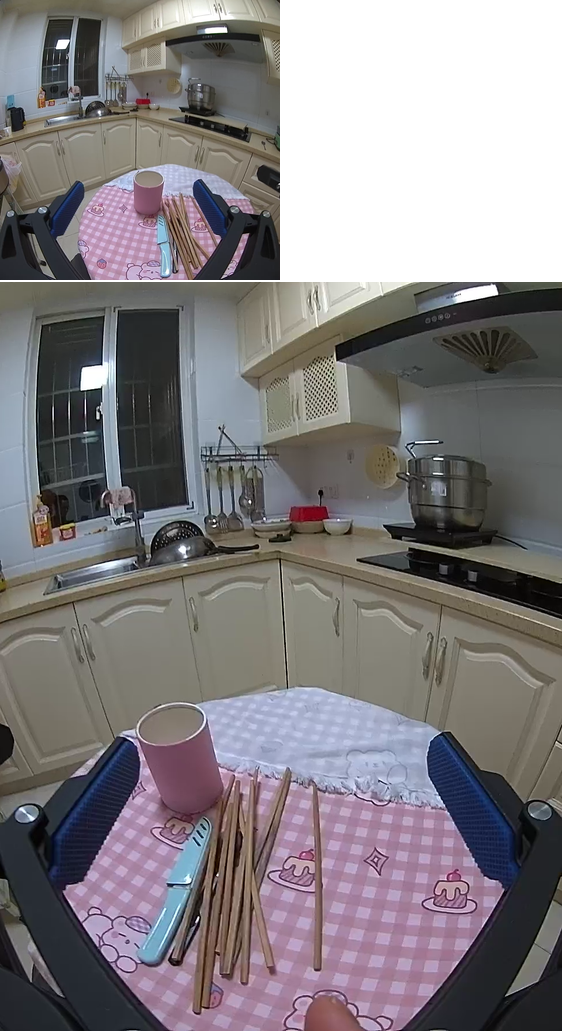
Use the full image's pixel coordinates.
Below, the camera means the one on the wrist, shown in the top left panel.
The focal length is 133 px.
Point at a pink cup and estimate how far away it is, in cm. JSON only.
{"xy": [148, 194], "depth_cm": 31.6}
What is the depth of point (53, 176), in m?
1.071
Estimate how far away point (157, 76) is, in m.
1.803
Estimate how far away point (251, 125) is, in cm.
97.8
